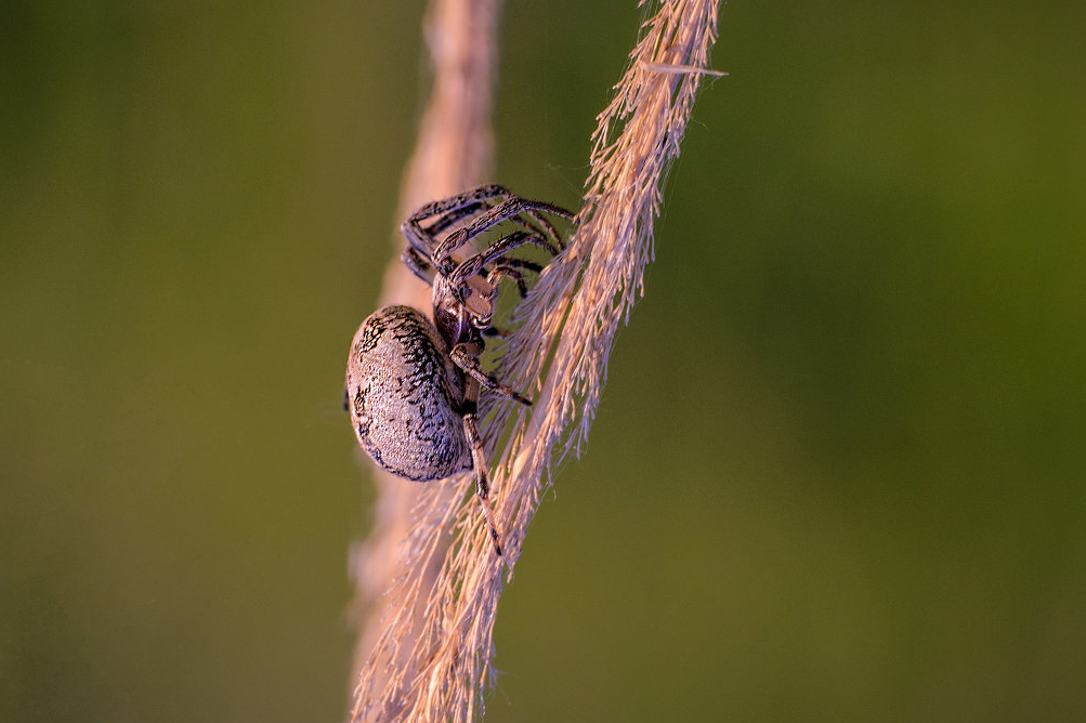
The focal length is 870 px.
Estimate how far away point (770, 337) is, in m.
0.04
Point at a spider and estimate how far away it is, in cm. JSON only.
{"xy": [446, 345], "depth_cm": 4.2}
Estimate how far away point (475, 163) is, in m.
0.04
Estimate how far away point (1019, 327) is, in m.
0.04
